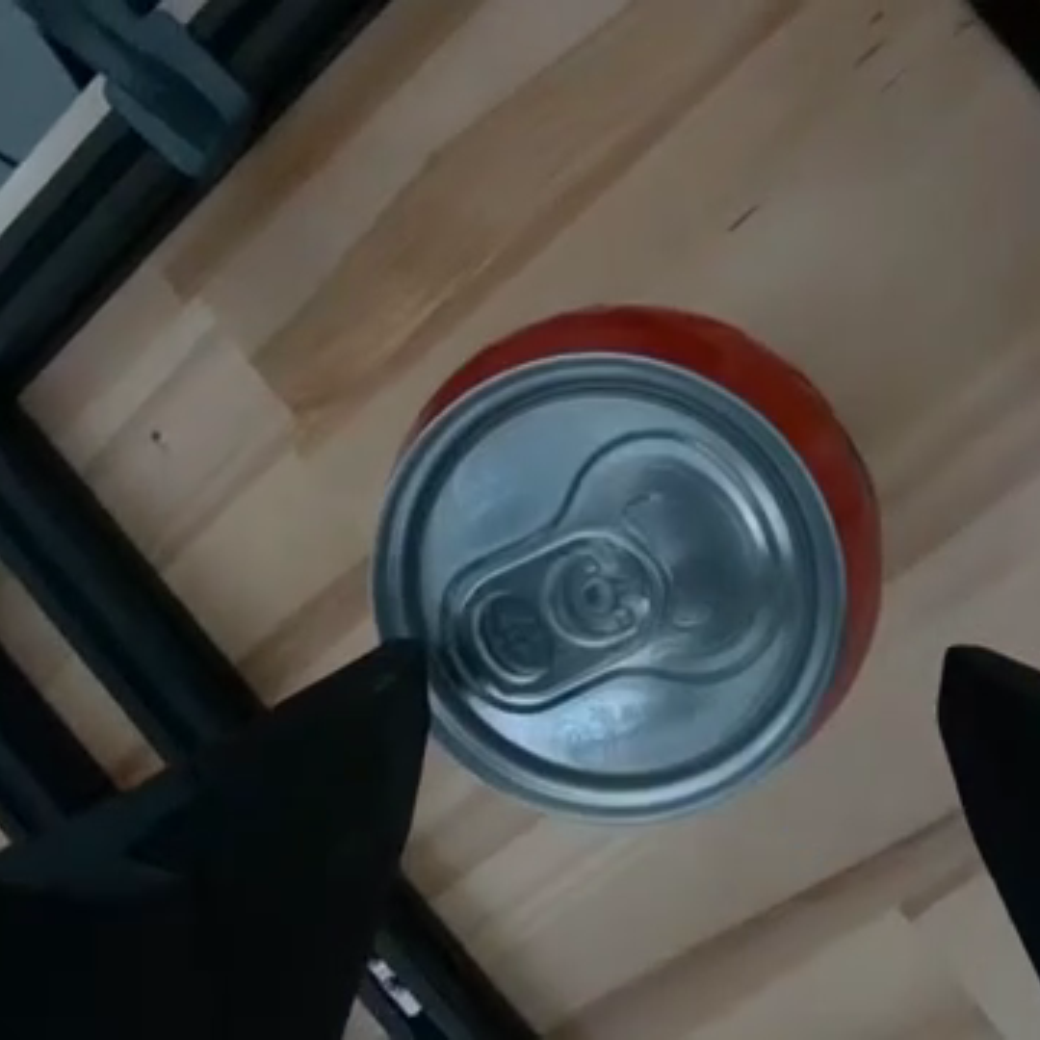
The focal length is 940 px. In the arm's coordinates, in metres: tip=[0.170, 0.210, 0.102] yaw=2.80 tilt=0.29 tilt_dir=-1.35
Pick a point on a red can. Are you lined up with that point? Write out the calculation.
Red can: pixel (611, 582)
Spot straight below the gripper: (697, 691)
Offset right in the image ≈ -0.008 m
Offset up in the image ≈ 0.014 m
Image right, in the arm's axes = (cos(yaw), sin(yaw)) = (cos(2.80), sin(2.80)) = (-0.942, 0.335)
Image up, in the arm's axes = (-sin(yaw), cos(yaw)) = (-0.335, -0.942)
Move = offset right × image right + offset up × image up = -0.008 × (-0.942, 0.335) + 0.014 × (-0.335, -0.942) = (0.003, -0.016) m
Goal = tip + move = (0.170, 0.210) + (0.003, -0.016) = (0.173, 0.194) m
Distance to move = √(0.003² + (-0.016)²) = 0.016 m
Lined up (within 0.02 m)? 0.016 < 0.02, so yes
